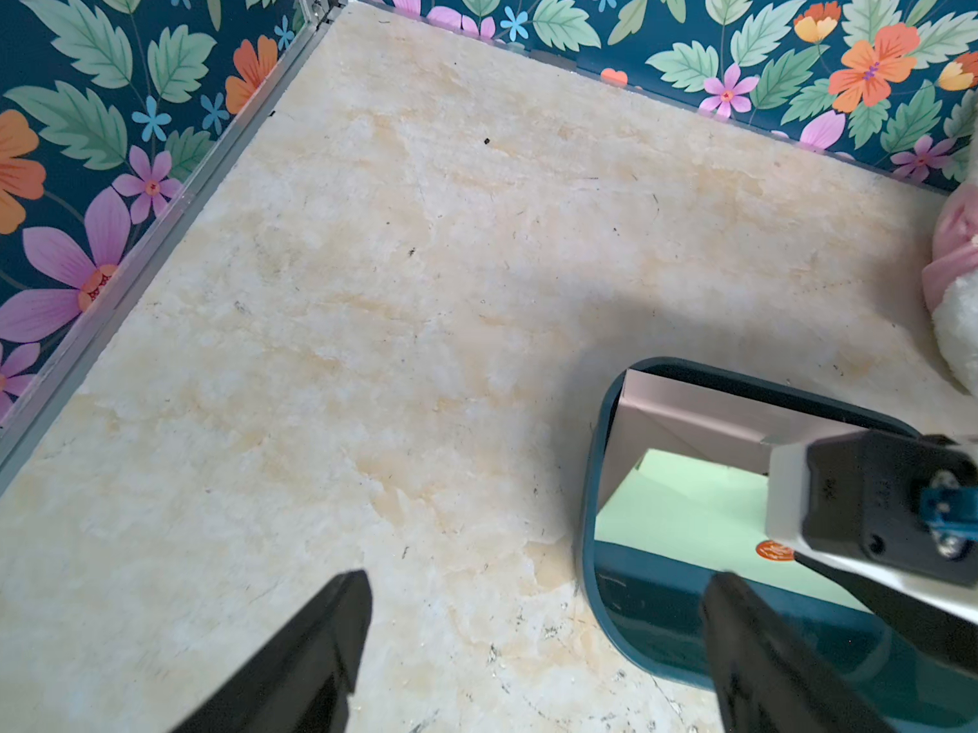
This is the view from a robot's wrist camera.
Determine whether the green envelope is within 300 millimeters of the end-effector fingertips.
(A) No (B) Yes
B
